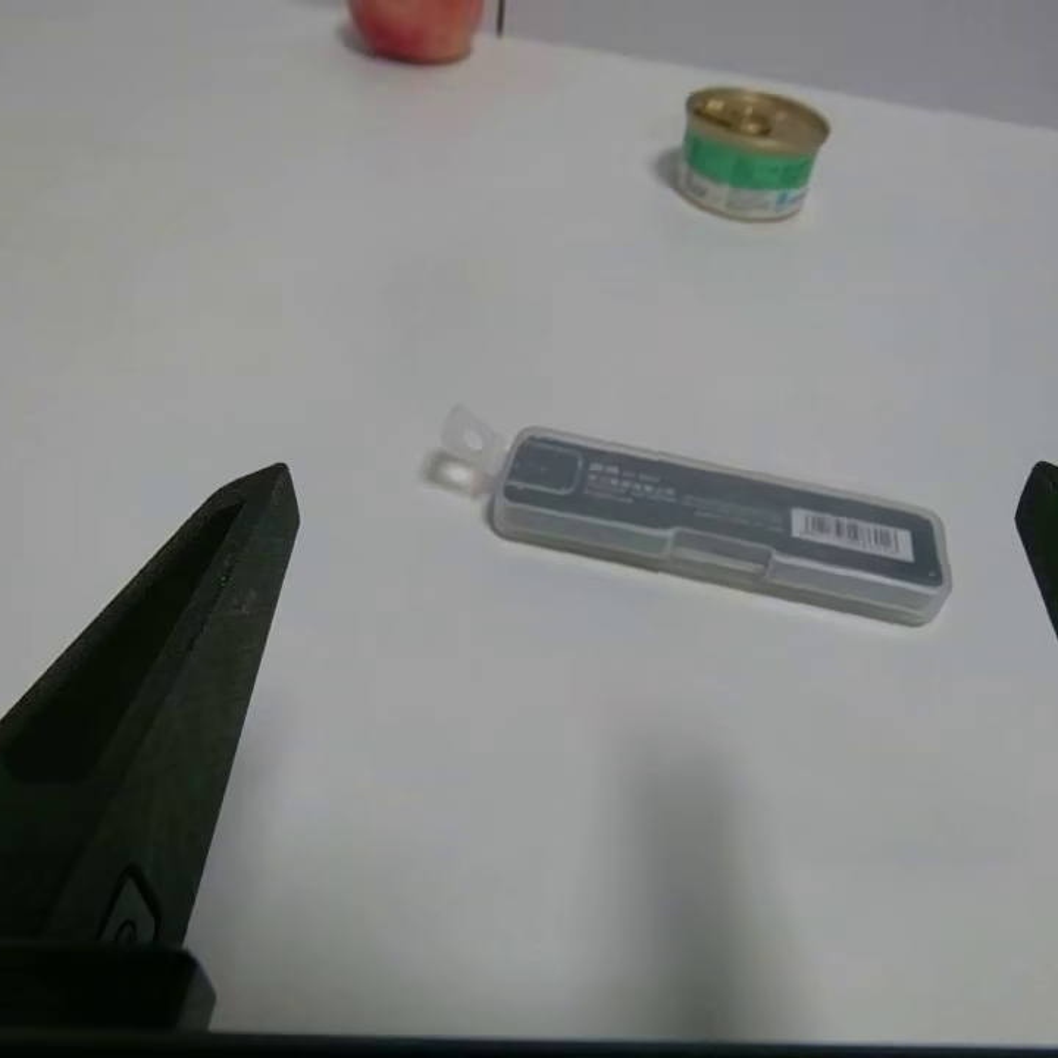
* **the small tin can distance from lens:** 419 millimeters
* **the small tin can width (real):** 59 millimeters
